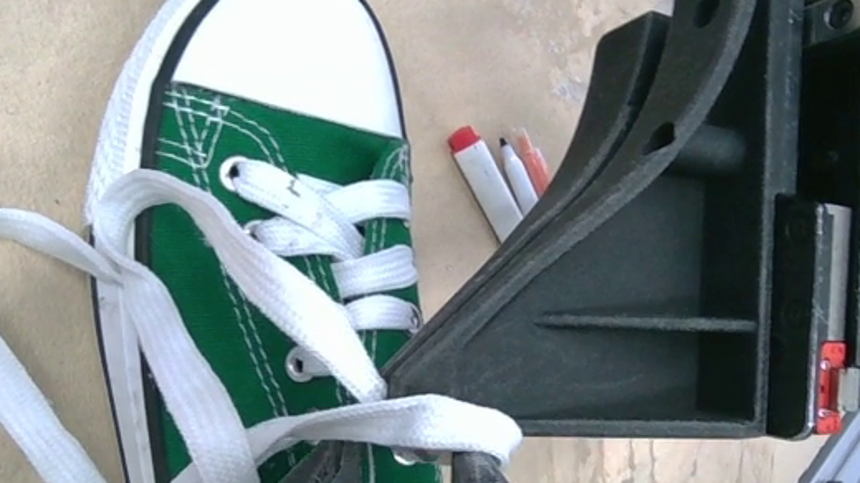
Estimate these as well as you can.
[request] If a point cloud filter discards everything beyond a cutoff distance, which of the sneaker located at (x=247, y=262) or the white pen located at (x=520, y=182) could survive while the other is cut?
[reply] the sneaker
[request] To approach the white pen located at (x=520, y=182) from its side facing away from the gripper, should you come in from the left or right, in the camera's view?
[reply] right
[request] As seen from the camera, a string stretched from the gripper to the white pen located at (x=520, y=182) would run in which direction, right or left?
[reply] right
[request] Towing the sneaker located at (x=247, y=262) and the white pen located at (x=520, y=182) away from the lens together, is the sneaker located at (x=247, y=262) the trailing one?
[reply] yes
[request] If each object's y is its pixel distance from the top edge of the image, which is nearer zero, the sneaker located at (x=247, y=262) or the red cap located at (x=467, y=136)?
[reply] the red cap
